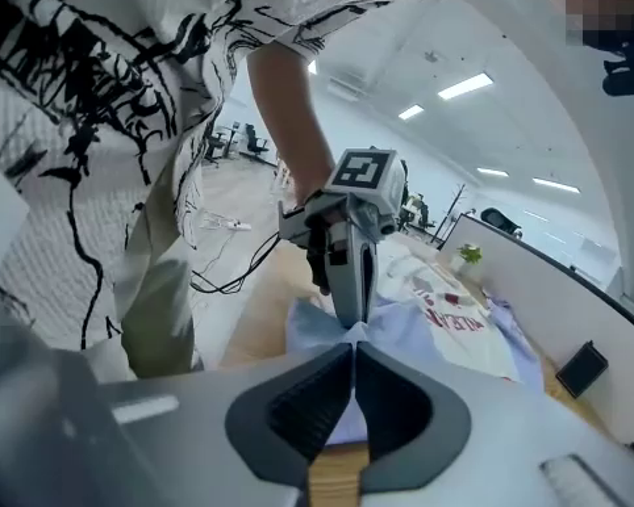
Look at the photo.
Q1. What is the distance between the camera and the cloth at (384,319) in m? Digits only.
A1. 0.247

Q2. What is the distance between the camera and the spot at pixel (325,105) in m? Digits only.
A2. 4.885

Q3. What is the distance between the camera and the spot at pixel (392,217) in m? Digits only.
A3. 0.225

Q4. What is the distance between the camera and the spot at pixel (288,275) in m? Digits only.
A4. 0.313

